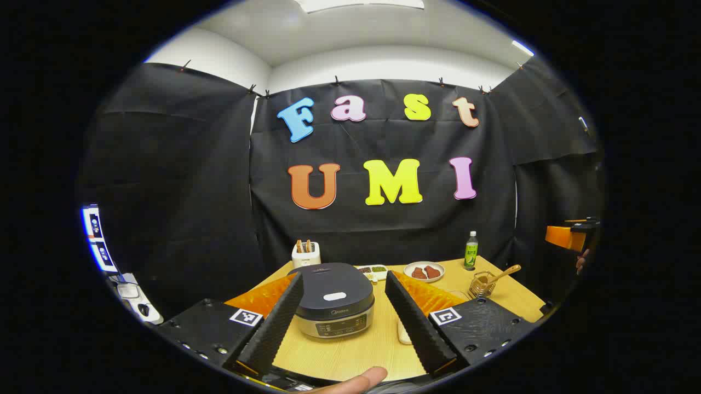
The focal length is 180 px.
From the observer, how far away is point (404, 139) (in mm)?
916

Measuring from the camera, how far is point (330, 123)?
3.098ft

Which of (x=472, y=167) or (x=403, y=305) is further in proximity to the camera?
(x=472, y=167)

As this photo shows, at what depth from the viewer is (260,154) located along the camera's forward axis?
0.94m

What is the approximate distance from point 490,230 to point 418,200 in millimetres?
536

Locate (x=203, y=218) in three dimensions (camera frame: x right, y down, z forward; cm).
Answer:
(-73.4, 11.3, 64.6)

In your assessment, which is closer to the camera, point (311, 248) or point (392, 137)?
point (311, 248)

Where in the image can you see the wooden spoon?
(505, 273)

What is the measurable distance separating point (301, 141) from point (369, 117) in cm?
43.3

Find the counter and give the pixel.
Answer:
[351, 355]

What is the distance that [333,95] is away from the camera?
947mm

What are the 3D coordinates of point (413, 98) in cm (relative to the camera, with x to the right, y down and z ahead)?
(41.6, -73.1, 89.9)

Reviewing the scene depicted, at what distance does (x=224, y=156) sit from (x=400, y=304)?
41.36 inches

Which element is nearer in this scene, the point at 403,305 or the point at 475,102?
the point at 403,305

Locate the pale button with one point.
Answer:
[334, 296]

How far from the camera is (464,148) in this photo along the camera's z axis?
84.1 centimetres

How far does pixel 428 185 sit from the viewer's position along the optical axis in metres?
0.91

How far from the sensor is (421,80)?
88.0 cm

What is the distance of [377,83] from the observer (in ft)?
3.06

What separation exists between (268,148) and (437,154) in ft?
3.30
